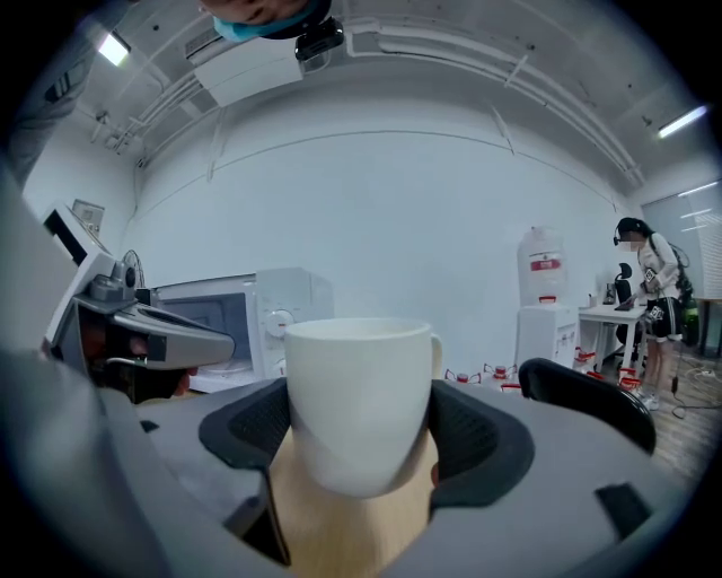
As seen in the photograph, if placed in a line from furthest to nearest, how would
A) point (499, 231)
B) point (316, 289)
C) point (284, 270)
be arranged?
point (499, 231) → point (316, 289) → point (284, 270)

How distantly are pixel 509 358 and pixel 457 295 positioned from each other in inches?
23.56

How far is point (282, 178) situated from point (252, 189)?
0.781 ft

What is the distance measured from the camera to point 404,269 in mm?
913

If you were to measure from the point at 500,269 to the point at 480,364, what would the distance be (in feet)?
1.976

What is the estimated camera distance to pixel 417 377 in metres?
0.063

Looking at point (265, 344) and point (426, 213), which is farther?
point (426, 213)

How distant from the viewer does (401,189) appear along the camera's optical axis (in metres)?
0.912

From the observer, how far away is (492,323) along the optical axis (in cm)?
88.7

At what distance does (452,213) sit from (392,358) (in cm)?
112.2

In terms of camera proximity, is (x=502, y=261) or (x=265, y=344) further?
(x=502, y=261)

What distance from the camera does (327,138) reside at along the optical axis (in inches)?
36.71

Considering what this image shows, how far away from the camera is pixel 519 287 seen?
2.883 feet

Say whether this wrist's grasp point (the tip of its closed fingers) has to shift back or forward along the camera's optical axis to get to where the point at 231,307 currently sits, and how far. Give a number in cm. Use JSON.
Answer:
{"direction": "forward", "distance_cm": 37.1}

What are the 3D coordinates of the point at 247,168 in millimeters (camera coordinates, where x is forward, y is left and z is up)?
(956, 843, 936)

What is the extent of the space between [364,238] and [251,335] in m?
0.794

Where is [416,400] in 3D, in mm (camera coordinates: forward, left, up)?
(63, -23, -44)

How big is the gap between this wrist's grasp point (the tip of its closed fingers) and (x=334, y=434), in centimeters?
5.1

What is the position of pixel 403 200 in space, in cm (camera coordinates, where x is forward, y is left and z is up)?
(91.2, -24.7, 55.5)

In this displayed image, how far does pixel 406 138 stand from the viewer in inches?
35.77

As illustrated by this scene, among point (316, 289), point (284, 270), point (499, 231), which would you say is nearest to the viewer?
point (284, 270)

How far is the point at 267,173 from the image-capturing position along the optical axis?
0.949m

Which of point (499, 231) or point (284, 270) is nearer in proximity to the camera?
point (284, 270)

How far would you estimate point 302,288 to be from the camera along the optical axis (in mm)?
233

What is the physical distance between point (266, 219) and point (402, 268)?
88.7 centimetres

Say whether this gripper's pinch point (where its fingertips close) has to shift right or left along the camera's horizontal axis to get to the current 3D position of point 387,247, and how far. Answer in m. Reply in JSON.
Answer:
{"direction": "right", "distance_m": 0.152}

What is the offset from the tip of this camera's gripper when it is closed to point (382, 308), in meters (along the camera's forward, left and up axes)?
(0.812, -0.125, -0.023)
